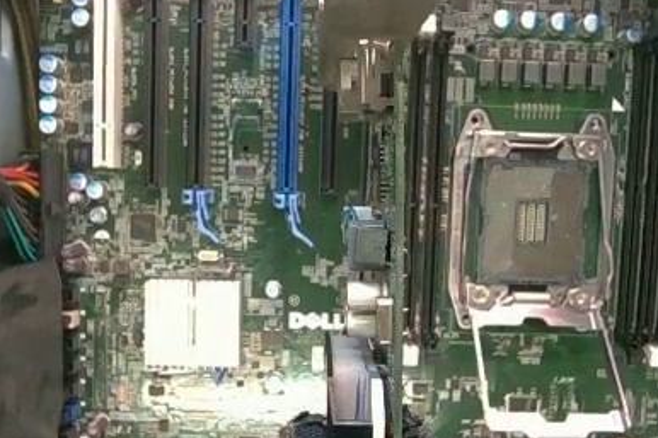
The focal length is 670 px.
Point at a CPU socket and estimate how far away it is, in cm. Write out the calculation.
Location: (532, 193)
Endpoints: (528, 319), (534, 134)
Size in pixels = sqrt((534 - 528)^2 + (319 - 134)^2) = 185 px
Physical size: about 8.6 cm
Depth = focal length * physical size / size in pixels = 670 * 8.6 / 185 = 31.1 cm
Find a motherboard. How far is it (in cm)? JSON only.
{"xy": [225, 172], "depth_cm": 31.3}
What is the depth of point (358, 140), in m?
0.311
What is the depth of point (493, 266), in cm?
31.6
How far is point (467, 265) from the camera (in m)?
0.317
